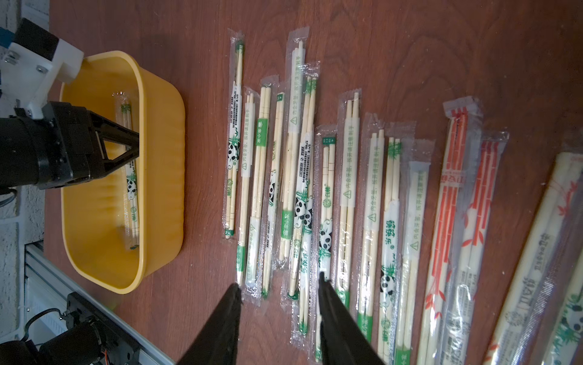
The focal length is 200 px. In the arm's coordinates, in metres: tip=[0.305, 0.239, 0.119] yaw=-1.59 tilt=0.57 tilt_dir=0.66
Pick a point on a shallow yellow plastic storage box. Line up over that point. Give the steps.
Shallow yellow plastic storage box: pixel (114, 266)
Spot straight below the gripper: (326, 235)
Error right in the picture ~ -0.266 m
Error up in the picture ~ -0.060 m
Picture right, in the arm's axes = (cos(yaw), sin(yaw)) = (cos(-1.59), sin(-1.59)) = (-0.019, -1.000)
Picture up, in the arm's axes = (-sin(yaw), cos(yaw)) = (1.000, -0.019)
Move = error right * picture right + error up * picture up = -0.266 * (-0.019, -1.000) + (-0.060) * (1.000, -0.019) = (-0.055, 0.267) m
Target = tip + move = (0.305, 0.239) + (-0.055, 0.267) = (0.250, 0.506) m
Length of the move = sqrt((-0.055)**2 + 0.267**2) = 0.273 m
Lined up already (within 0.02 m)? 0.273 >= 0.02, so no
